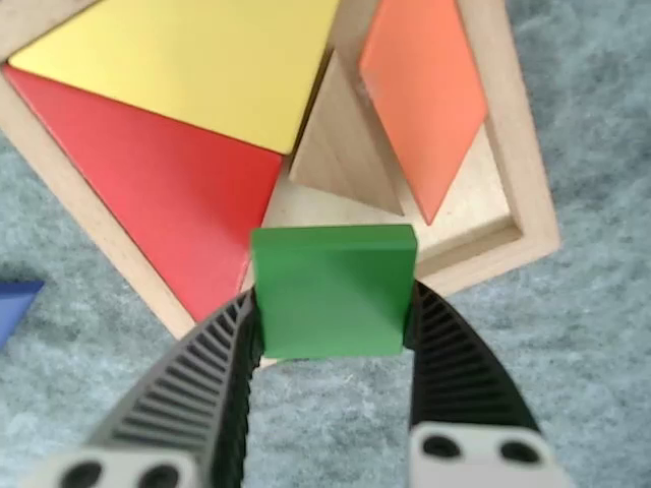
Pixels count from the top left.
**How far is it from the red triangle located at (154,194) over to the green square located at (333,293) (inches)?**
2.1

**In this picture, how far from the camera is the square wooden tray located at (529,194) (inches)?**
5.0

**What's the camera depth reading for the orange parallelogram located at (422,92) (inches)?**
4.4

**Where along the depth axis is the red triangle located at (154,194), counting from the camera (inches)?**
4.8

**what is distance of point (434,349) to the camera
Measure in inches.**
3.8

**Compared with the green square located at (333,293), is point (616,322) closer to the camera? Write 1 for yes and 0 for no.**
0

